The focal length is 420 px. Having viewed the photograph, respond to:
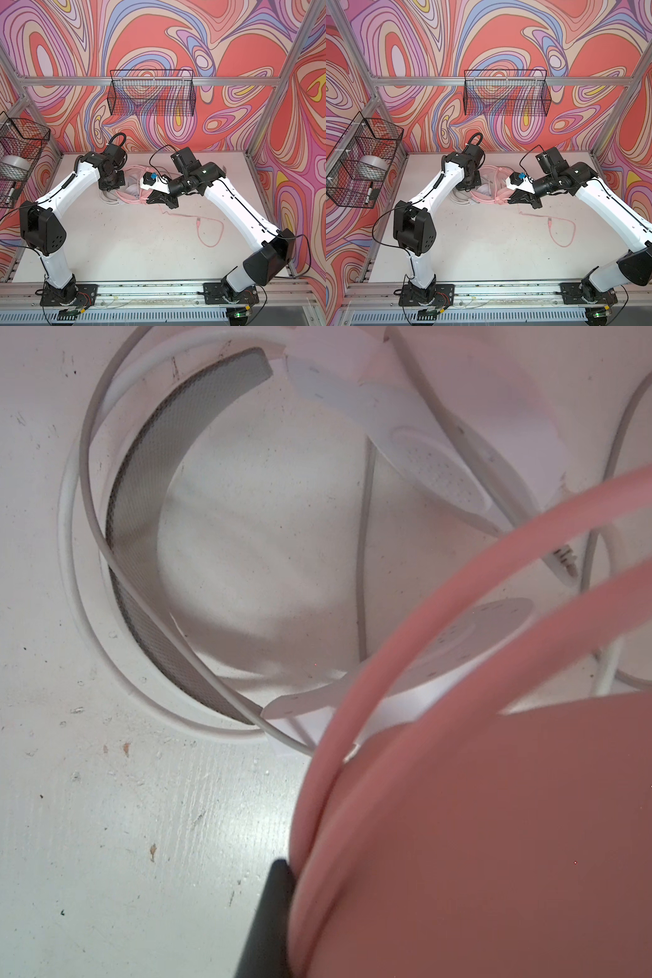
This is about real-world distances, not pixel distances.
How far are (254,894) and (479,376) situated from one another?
0.277 meters

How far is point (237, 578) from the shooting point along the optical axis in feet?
0.778

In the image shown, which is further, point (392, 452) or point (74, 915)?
point (74, 915)

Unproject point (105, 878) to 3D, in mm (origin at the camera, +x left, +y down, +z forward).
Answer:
(138, 132, 256)

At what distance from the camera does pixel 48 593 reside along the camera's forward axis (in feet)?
0.750

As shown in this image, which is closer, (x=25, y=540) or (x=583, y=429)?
(x=25, y=540)

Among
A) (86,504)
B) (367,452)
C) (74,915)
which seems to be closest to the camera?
(86,504)

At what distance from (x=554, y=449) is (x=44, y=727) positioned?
0.925ft

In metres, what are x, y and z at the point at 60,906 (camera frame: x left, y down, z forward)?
(0.167, 0.150, 0.256)

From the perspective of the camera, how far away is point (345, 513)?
238 millimetres

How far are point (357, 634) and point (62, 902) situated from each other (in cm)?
24.1

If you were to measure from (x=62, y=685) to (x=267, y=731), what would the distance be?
0.142 meters

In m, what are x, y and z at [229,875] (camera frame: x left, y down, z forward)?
(0.062, 0.131, 0.263)

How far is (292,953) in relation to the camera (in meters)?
0.068

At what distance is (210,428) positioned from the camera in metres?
0.225

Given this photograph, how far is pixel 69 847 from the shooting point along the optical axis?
0.251 meters

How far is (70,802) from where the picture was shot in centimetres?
24.7

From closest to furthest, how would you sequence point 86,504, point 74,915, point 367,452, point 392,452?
point 86,504, point 392,452, point 367,452, point 74,915

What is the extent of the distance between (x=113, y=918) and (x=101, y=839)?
50 millimetres

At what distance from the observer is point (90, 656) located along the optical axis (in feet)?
0.772

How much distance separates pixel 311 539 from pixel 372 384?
87 mm

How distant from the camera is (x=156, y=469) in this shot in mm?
198
